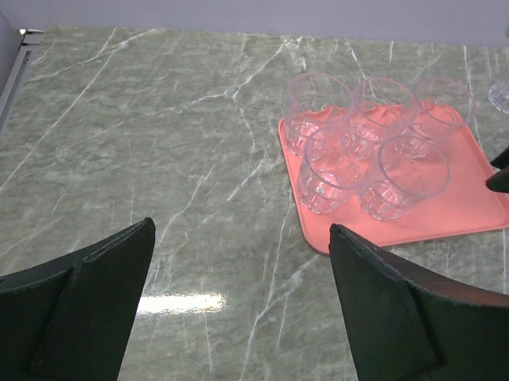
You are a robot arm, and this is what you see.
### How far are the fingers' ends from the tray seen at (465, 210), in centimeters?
about 41.5 centimeters

